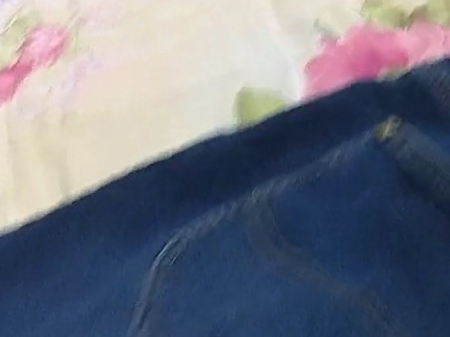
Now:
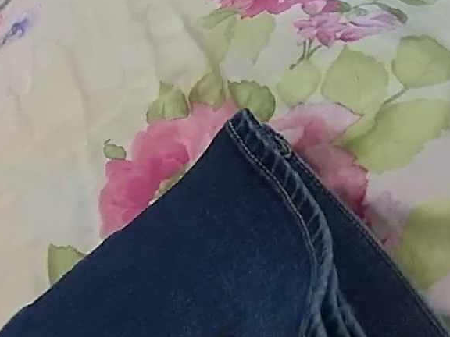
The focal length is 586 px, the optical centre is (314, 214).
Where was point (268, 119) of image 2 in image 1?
out of view
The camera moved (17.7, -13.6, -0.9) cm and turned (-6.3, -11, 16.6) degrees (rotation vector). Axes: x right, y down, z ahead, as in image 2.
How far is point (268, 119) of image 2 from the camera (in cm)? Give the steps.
In image 1: out of view, so can't triangulate
Depth by eye ≈ 30.9 cm
